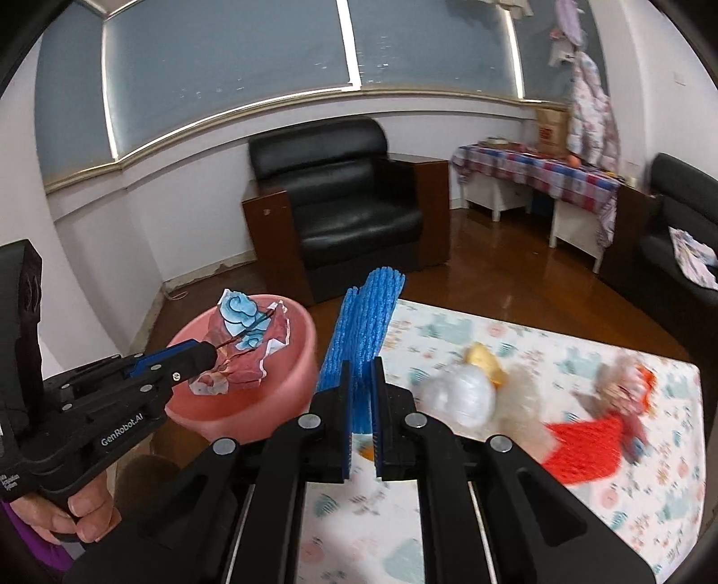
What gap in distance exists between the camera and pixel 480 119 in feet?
5.76

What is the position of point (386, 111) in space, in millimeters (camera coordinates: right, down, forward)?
(169, -1212, 1516)

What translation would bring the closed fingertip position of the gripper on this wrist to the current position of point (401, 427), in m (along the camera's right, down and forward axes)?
(0.012, 0.003, -0.052)

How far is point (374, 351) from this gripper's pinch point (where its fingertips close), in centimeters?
1.2

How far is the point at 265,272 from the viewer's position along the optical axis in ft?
3.56

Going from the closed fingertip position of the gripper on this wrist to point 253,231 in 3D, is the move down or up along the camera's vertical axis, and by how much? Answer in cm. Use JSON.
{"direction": "up", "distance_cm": 28.5}

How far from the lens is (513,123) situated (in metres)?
1.85

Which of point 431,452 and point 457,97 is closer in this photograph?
point 431,452

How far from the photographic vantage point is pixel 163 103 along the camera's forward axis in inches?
40.33

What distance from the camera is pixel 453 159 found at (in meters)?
1.90

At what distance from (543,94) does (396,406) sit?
2.74 meters

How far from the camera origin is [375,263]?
4.085 ft

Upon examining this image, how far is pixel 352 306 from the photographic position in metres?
0.16

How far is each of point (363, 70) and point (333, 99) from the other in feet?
1.00

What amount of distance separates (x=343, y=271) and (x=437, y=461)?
115.9cm

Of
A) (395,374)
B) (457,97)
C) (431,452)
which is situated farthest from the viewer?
(457,97)

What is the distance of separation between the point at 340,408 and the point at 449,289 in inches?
48.60

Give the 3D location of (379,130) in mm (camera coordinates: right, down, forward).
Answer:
(118, -997, 1451)

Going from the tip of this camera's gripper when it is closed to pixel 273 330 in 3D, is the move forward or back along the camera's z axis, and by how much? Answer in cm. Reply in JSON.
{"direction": "forward", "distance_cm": 5.9}

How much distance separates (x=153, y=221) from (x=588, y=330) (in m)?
2.47

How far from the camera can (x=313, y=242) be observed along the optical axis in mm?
1079

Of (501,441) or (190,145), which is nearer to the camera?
(501,441)

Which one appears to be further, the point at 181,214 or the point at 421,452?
the point at 181,214

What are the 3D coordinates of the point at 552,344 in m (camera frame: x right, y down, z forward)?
(0.233, 0.059, 0.273)

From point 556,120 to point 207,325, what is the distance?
2078 mm

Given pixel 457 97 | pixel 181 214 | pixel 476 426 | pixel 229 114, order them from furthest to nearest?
pixel 457 97, pixel 181 214, pixel 229 114, pixel 476 426

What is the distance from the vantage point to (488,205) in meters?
1.86
